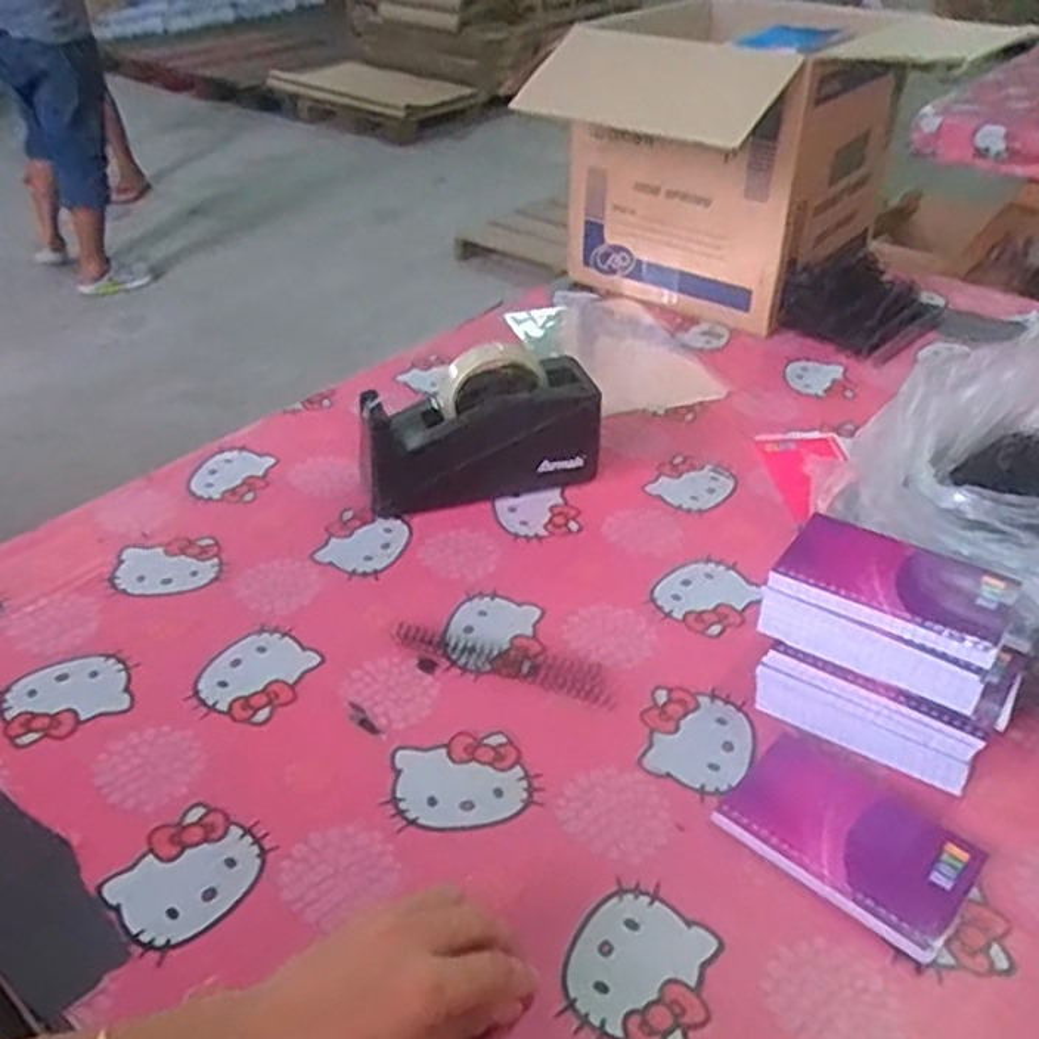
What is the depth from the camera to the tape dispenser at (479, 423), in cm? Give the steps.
Edges: (360, 446), (601, 401)
Real span parallel to the image plane ≈ 20.8 cm
Apparent span = √((601 − 360)² + (446 − 401)²) = 245 px
Focal length ≈ 930 px
Distance from the camera = focal length × real span / apparent span = 930 × 20.8 / 245 = 79.0 cm
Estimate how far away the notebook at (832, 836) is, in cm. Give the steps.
Edges: (747, 770), (959, 915)
Real span parallel to the image plane ≈ 14.5 cm
Apparent span = √((959 − 747)² + (915 − 770)²) = 257 px
Distance from the camera = focal length × real span / apparent span = 930 × 14.5 / 257 = 52.5 cm
